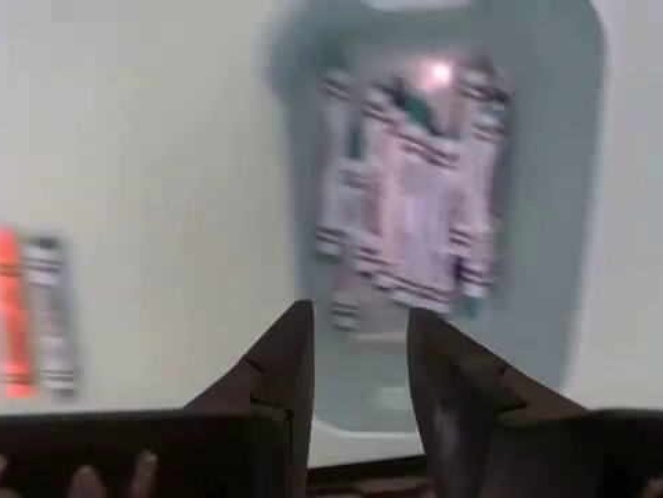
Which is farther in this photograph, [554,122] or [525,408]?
[554,122]

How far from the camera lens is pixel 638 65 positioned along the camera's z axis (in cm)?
18.7

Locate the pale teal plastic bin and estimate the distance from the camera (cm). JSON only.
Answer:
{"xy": [553, 208], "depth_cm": 20.3}

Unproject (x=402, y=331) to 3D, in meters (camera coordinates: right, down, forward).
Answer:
(0.034, 0.039, 0.215)

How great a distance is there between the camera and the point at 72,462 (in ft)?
0.118

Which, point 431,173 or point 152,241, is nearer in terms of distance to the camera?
point 431,173

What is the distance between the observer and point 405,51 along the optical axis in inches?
7.45

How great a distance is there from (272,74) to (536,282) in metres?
0.152

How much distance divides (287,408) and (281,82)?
159 millimetres

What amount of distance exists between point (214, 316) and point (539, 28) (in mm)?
195

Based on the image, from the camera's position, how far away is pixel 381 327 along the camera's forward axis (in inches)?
8.50

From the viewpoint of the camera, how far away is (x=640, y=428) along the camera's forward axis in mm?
37

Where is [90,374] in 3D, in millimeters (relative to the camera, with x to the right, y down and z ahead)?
(-131, 68, 239)

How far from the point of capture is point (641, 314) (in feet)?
0.718

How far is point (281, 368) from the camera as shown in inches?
2.87

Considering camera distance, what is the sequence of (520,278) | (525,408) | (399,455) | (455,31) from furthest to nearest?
(399,455), (520,278), (455,31), (525,408)

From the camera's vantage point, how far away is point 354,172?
0.203 meters

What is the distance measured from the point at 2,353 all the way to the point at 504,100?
0.930 feet
